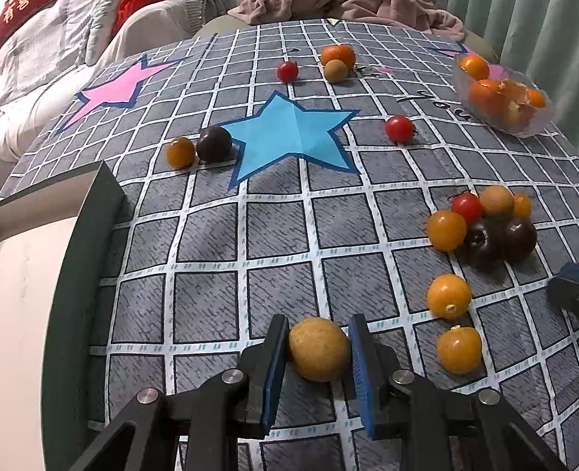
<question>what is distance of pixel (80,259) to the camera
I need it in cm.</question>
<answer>The depth is 12.8 centimeters.</answer>
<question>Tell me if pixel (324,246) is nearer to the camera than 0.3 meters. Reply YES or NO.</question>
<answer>YES.</answer>
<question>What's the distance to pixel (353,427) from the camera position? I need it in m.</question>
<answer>Roughly 0.099 meters.</answer>
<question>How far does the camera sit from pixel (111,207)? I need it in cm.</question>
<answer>16.8 centimeters or so.</answer>
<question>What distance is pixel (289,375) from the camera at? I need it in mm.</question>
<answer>It's 115 millimeters away.</answer>
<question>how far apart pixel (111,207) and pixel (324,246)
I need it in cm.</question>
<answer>That's roughly 14.6 centimeters.</answer>
